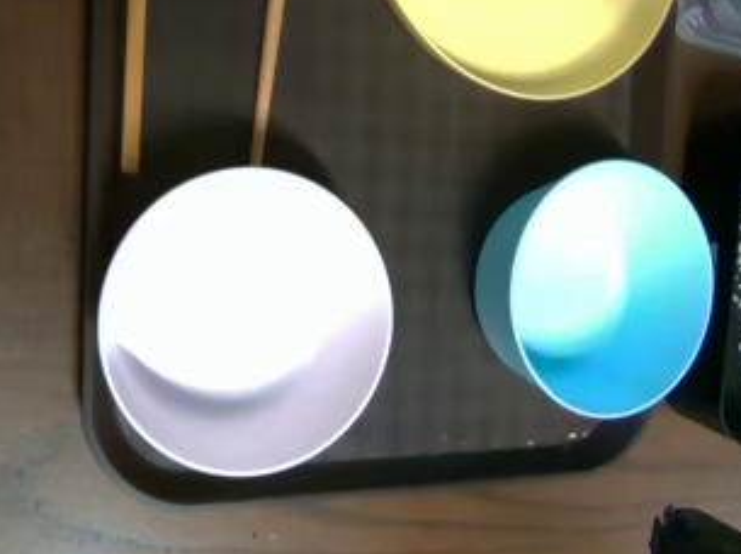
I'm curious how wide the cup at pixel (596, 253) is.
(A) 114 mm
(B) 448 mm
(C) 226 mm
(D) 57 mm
A
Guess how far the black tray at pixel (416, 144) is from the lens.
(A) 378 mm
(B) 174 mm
A
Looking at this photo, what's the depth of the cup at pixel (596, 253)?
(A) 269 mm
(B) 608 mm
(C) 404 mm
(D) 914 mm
C
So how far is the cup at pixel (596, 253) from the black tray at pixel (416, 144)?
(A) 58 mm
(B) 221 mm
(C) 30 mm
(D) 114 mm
D
